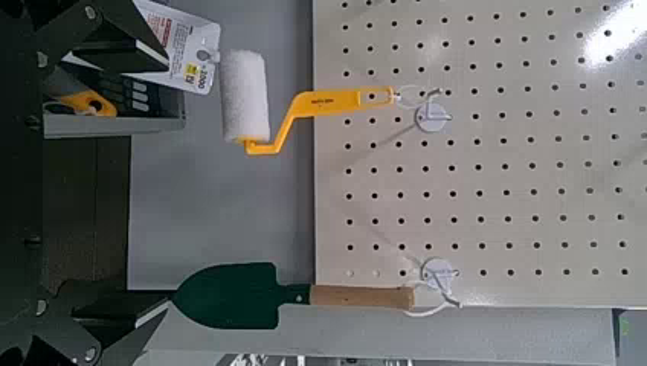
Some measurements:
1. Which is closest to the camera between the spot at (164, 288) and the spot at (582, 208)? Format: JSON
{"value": "spot at (582, 208)"}
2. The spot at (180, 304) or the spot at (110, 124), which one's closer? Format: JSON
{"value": "spot at (110, 124)"}
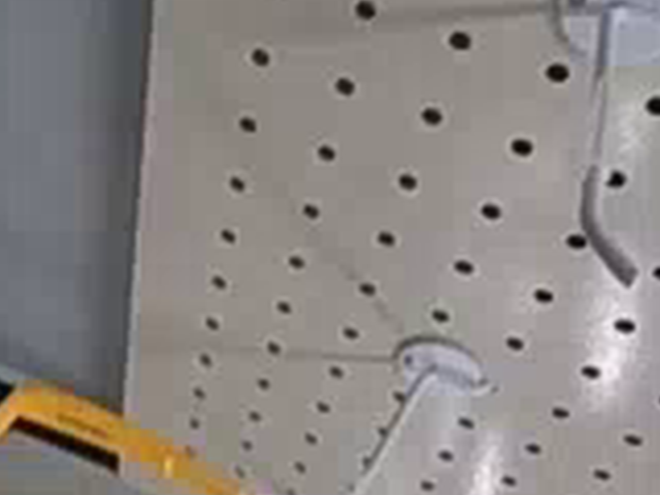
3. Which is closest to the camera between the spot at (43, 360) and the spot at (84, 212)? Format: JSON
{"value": "spot at (84, 212)"}
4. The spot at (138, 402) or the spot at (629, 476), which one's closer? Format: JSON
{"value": "spot at (629, 476)"}
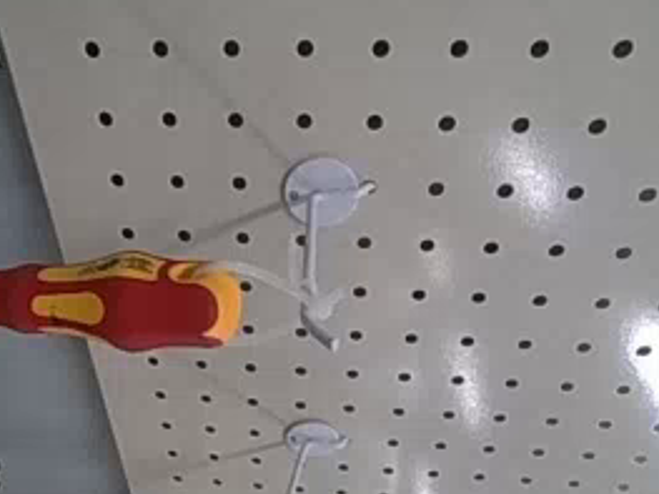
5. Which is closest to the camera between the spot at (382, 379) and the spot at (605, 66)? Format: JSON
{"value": "spot at (605, 66)"}
